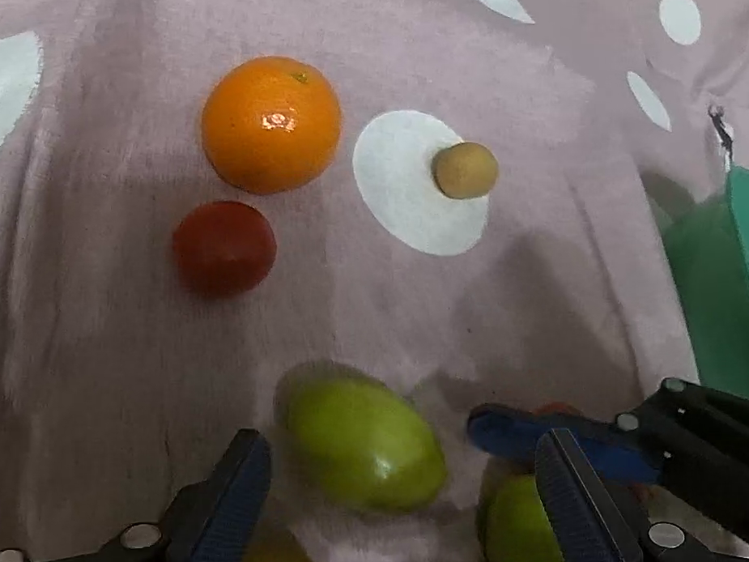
| farther from lens, the orange located at 273,120 or the small tan fruit located at 466,171 | small tan fruit |
| measured distance the orange located at 273,120 to the small tan fruit located at 466,171 (mm) | 91 |
| the small tan fruit located at 466,171 grip opening (mm) | 28 |
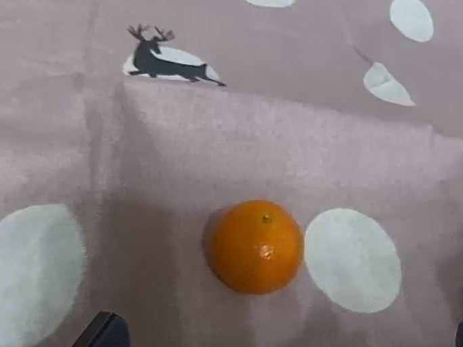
| the orange grip opening (mm) | 43 |
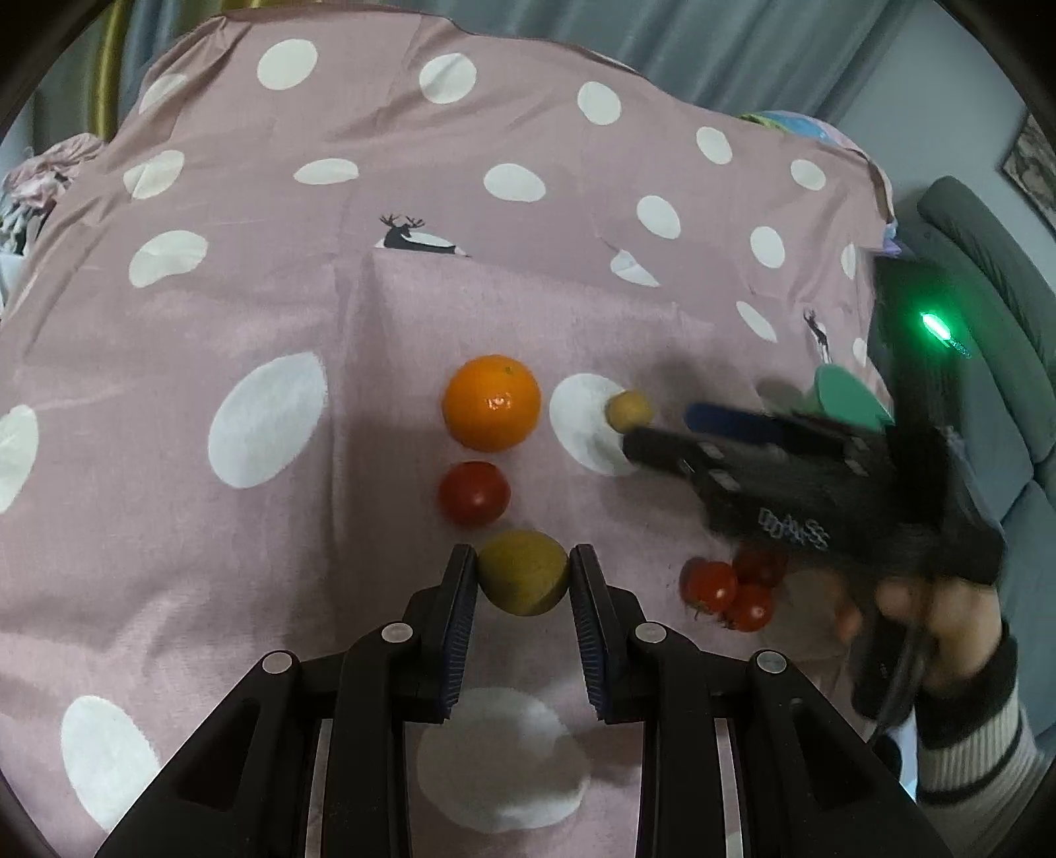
| the cherry tomato located at 474,490 grip opening (mm) | 31 |
